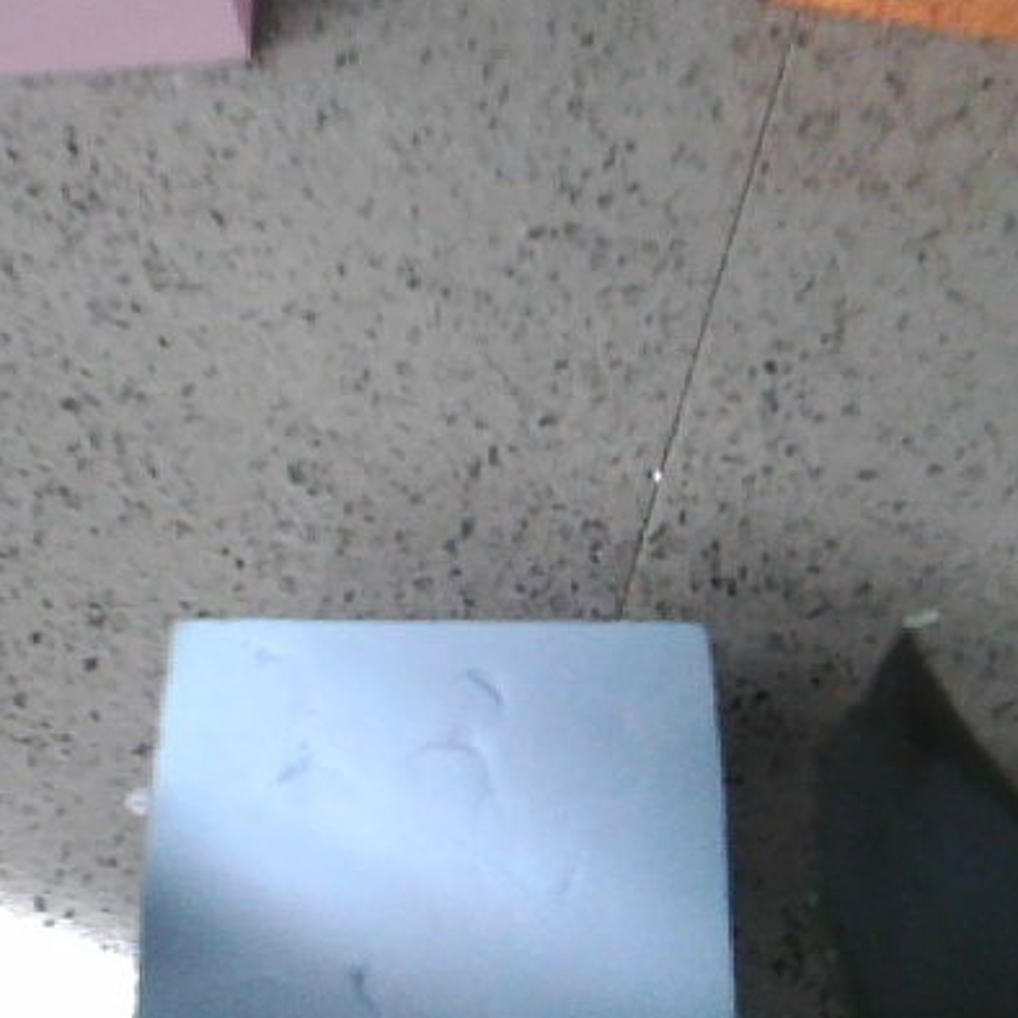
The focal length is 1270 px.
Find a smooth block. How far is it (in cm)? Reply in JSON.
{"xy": [435, 843], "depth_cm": 13.2}
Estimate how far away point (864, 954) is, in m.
0.10
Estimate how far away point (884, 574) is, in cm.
19.2
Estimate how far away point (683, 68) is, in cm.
22.4
